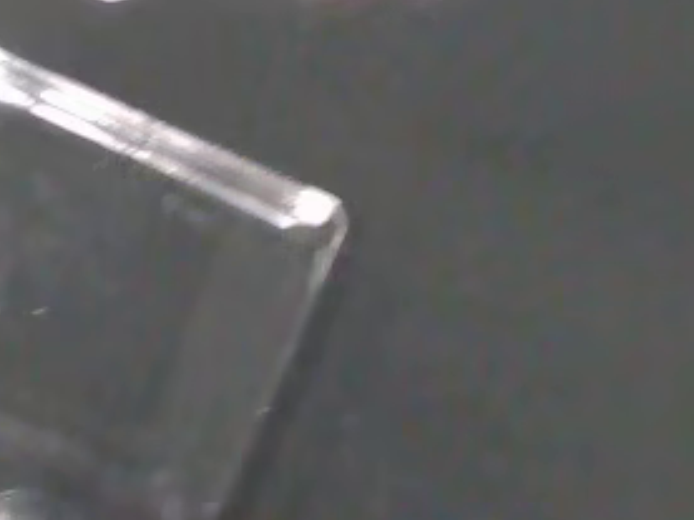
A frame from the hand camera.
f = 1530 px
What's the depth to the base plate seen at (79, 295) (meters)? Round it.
Approx. 0.32 m

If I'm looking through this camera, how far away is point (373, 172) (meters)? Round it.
Approx. 0.35 m

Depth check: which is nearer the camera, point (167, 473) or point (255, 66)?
Point (167, 473)

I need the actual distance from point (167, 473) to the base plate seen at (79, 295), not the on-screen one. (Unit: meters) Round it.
Approx. 0.04 m

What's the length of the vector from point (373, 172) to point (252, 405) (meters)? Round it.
Approx. 0.06 m

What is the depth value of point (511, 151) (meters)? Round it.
Approx. 0.36 m

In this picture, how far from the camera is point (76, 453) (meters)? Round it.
Approx. 0.30 m

